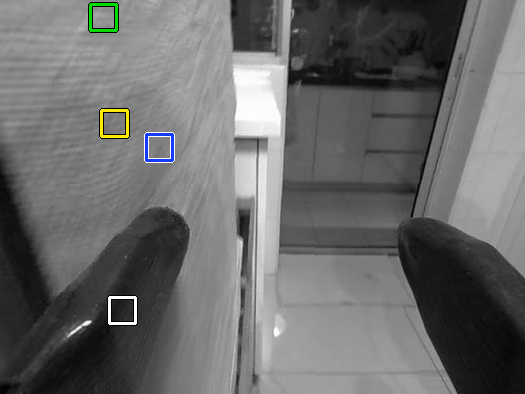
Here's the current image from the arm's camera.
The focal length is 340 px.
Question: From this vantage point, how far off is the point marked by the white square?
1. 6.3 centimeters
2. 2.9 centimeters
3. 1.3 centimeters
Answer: 1

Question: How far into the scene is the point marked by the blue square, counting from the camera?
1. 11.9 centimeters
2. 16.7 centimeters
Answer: 1

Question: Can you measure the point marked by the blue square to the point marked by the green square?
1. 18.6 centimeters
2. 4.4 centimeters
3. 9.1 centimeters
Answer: 2

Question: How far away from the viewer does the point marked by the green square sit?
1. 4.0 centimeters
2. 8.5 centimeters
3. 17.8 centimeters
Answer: 2

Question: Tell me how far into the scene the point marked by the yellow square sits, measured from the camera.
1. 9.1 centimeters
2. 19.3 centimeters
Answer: 1

